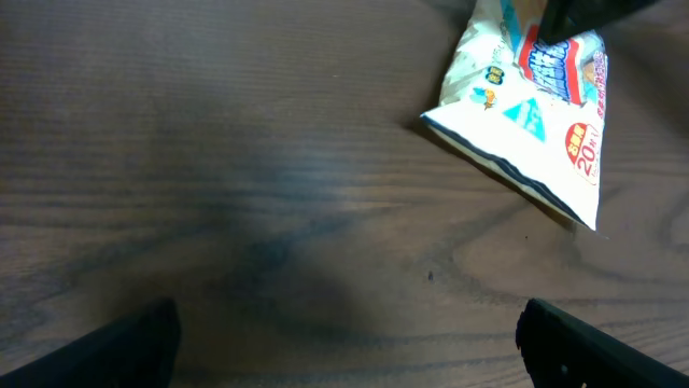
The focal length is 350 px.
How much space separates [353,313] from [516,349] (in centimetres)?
9.4

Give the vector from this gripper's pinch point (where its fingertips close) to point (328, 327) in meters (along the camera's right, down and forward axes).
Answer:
(-0.007, 0.029, 0.071)

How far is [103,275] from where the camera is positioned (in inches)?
5.84

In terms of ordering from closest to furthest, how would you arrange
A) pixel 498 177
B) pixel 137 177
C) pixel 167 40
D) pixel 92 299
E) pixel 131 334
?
pixel 131 334 < pixel 92 299 < pixel 137 177 < pixel 167 40 < pixel 498 177

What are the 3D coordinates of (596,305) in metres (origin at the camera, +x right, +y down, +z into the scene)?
(0.157, 0.069, 0.217)

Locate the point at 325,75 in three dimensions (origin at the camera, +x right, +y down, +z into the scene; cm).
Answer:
(-1.4, -7.8, 23.1)

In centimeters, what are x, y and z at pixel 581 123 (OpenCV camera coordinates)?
(16.2, -4.9, 23.8)

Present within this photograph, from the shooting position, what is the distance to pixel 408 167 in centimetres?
21.9

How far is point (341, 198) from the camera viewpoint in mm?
197

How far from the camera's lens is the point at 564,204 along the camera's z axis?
0.218 m

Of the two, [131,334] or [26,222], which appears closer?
[131,334]

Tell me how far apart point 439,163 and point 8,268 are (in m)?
0.222

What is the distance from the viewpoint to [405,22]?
0.912 feet

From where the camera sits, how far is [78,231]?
0.501ft

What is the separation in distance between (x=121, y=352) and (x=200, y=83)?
0.165 meters

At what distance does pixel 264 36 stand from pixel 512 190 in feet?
0.642

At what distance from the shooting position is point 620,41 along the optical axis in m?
0.368

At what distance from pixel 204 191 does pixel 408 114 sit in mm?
140

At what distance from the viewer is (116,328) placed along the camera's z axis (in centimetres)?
7.4

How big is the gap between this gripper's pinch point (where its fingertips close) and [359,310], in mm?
82

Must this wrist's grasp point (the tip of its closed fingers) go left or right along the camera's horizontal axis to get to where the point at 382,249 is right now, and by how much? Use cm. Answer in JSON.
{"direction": "right", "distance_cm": 2.1}

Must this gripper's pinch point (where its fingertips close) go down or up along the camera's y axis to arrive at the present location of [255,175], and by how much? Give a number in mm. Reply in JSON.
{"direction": "up", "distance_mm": 44}

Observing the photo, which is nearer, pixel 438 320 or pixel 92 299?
pixel 92 299

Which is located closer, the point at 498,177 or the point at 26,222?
the point at 26,222

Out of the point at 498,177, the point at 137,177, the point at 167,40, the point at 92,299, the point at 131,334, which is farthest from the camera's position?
the point at 498,177

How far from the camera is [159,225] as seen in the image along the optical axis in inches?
6.42
